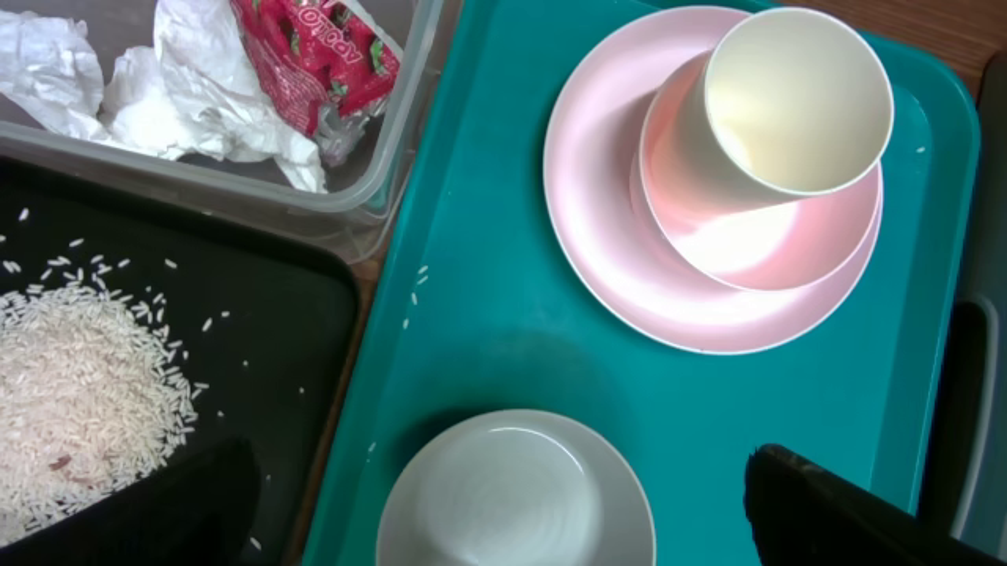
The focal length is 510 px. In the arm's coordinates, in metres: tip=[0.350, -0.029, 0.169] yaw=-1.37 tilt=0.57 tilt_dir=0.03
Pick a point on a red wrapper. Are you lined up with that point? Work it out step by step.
Red wrapper: pixel (317, 63)
Where the gripper would land: (468, 382)
Error right in the image ~ -0.068 m
Error up in the image ~ 0.137 m
Image right, in the arm's axes = (cos(yaw), sin(yaw)) = (cos(-1.37), sin(-1.37)) = (0.199, -0.980)
Image up, in the arm's axes = (-sin(yaw), cos(yaw)) = (0.980, 0.199)
Move = error right * image right + error up * image up = -0.068 * (0.199, -0.980) + 0.137 * (0.980, 0.199) = (0.121, 0.094) m
Target = tip + move = (0.350, -0.029) + (0.121, 0.094) = (0.471, 0.065) m
Distance to move = sqrt(0.121**2 + 0.094**2) = 0.153 m
Lined up (within 0.02 m)? 0.153 >= 0.02, so no
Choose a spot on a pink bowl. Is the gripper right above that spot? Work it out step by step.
Pink bowl: pixel (756, 236)
Where the gripper would land: (468, 382)
Error right in the image ~ 0.156 m
Error up in the image ~ 0.079 m
Image right, in the arm's axes = (cos(yaw), sin(yaw)) = (cos(-1.37), sin(-1.37)) = (0.199, -0.980)
Image up, in the arm's axes = (-sin(yaw), cos(yaw)) = (0.980, 0.199)
Move = error right * image right + error up * image up = 0.156 * (0.199, -0.980) + 0.079 * (0.980, 0.199) = (0.108, -0.137) m
Target = tip + move = (0.350, -0.029) + (0.108, -0.137) = (0.458, -0.166) m
Distance to move = sqrt(0.108**2 + (-0.137)**2) = 0.174 m
Lined up (within 0.02 m)? 0.174 >= 0.02, so no
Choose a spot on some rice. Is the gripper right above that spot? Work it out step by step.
Rice: pixel (79, 392)
Where the gripper would land: (468, 382)
Error right in the image ~ -0.184 m
Error up in the image ~ -0.004 m
Image right, in the arm's axes = (cos(yaw), sin(yaw)) = (cos(-1.37), sin(-1.37)) = (0.199, -0.980)
Image up, in the arm's axes = (-sin(yaw), cos(yaw)) = (0.980, 0.199)
Move = error right * image right + error up * image up = -0.184 * (0.199, -0.980) + (-0.004) * (0.980, 0.199) = (-0.041, 0.180) m
Target = tip + move = (0.350, -0.029) + (-0.041, 0.180) = (0.309, 0.151) m
Distance to move = sqrt((-0.041)**2 + 0.180**2) = 0.185 m
Lined up (within 0.02 m)? 0.185 >= 0.02, so no
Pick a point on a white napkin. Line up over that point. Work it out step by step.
White napkin: pixel (175, 95)
Where the gripper would land: (468, 382)
Error right in the image ~ -0.133 m
Error up in the image ~ 0.129 m
Image right, in the arm's axes = (cos(yaw), sin(yaw)) = (cos(-1.37), sin(-1.37)) = (0.199, -0.980)
Image up, in the arm's axes = (-sin(yaw), cos(yaw)) = (0.980, 0.199)
Move = error right * image right + error up * image up = -0.133 * (0.199, -0.980) + 0.129 * (0.980, 0.199) = (0.100, 0.156) m
Target = tip + move = (0.350, -0.029) + (0.100, 0.156) = (0.450, 0.127) m
Distance to move = sqrt(0.100**2 + 0.156**2) = 0.185 m
Already lined up (within 0.02 m)? 0.185 >= 0.02, so no
